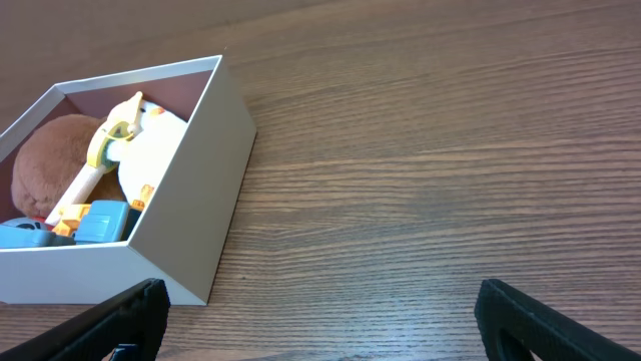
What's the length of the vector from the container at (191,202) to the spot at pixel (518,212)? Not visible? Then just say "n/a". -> 23.7 cm.
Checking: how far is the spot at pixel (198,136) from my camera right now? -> 24.3 cm.
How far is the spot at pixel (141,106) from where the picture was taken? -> 30.7 cm.
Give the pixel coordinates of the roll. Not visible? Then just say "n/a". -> n/a
